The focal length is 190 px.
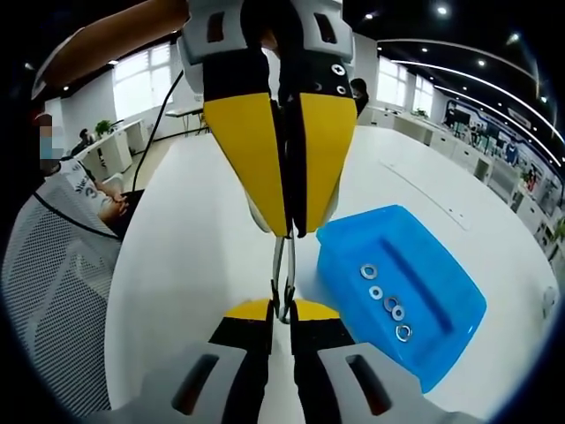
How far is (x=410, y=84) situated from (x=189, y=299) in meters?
6.618

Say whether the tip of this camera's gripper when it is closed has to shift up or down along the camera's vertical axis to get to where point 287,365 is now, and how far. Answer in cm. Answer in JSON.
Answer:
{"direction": "down", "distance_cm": 5.6}

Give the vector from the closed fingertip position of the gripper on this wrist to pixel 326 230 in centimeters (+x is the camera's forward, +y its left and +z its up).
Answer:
(3.9, -3.4, 4.9)

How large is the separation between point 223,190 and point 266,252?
0.157 metres

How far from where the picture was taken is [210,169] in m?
0.380

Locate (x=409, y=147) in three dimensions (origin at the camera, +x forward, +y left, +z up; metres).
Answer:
(0.627, -0.532, 0.294)

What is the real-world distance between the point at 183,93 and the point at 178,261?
445.7 centimetres

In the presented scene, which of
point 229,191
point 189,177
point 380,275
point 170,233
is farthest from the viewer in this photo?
point 189,177

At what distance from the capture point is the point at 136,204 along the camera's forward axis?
63.2 centimetres

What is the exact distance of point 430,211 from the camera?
10.82 inches

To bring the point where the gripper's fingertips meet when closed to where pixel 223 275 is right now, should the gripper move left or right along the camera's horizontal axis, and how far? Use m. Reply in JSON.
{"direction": "left", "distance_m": 0.067}

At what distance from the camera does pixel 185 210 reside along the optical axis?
0.265 meters

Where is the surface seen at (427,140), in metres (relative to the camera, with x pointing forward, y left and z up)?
(2.295, -2.444, 1.283)

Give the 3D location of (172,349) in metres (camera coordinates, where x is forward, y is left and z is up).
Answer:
(0.111, 0.099, -0.118)

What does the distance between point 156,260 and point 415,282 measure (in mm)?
308

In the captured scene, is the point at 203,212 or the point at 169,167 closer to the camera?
the point at 203,212

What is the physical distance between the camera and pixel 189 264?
188 millimetres

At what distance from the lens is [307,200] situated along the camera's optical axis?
0.060 meters

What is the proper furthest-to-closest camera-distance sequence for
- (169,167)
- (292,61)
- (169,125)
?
1. (169,125)
2. (169,167)
3. (292,61)

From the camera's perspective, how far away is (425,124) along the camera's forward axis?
87.82 inches

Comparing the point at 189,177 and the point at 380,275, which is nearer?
the point at 380,275

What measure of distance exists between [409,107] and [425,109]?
1.914 feet

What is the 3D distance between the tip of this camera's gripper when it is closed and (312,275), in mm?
64

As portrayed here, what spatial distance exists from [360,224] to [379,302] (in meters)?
0.083

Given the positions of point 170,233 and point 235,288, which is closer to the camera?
point 235,288

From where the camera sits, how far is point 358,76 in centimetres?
325.2

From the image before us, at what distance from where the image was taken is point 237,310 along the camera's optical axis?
86 mm
